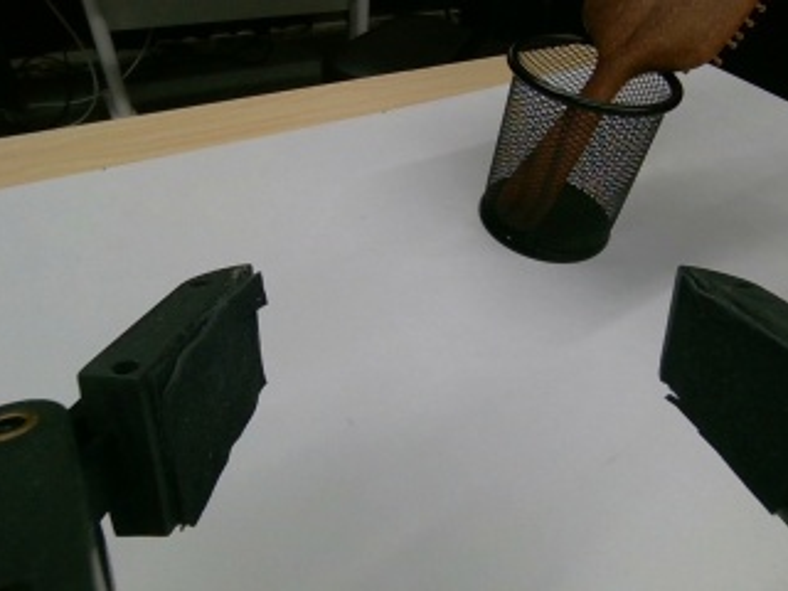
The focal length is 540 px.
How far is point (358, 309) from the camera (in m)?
0.270
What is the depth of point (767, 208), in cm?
38.6
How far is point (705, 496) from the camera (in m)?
0.220
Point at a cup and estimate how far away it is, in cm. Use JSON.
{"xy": [574, 141], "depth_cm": 26.0}
